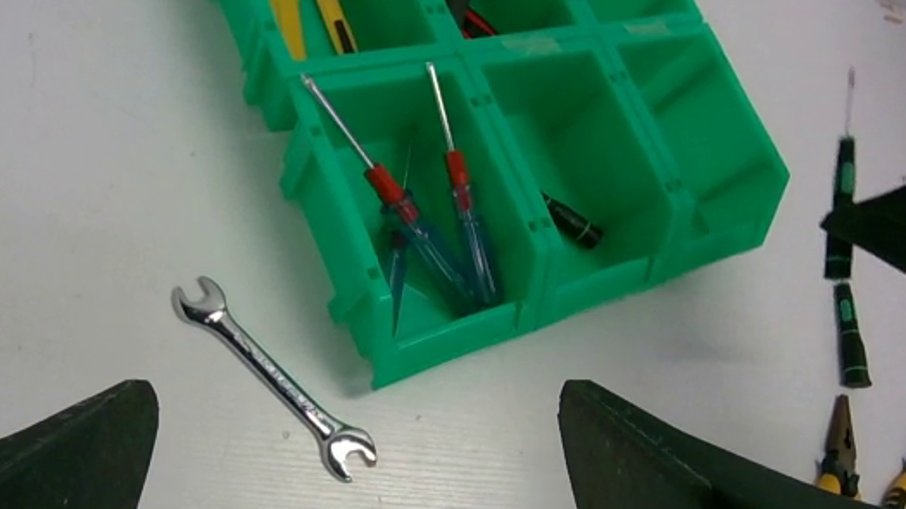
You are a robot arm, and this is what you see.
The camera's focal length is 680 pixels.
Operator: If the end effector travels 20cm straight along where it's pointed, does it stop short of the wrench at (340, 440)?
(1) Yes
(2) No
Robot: (2)
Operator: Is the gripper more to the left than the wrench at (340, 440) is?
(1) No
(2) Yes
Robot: (1)
